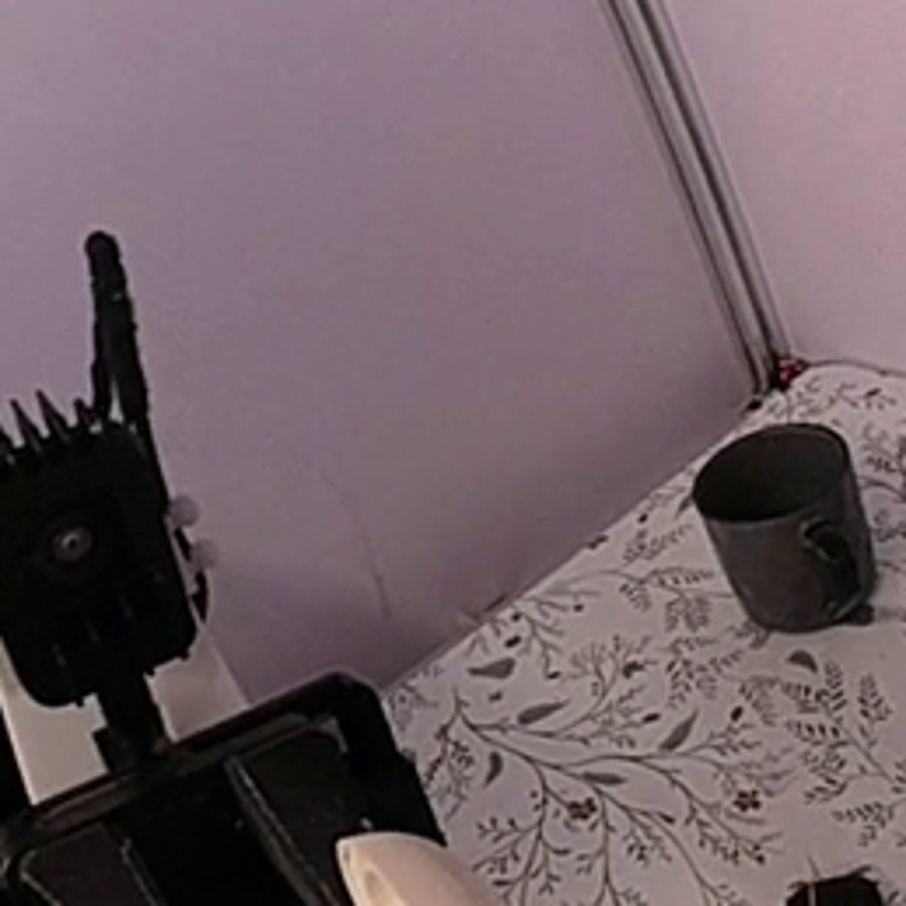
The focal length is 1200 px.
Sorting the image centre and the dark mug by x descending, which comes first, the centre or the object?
The object
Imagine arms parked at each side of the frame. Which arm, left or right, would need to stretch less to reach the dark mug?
Right
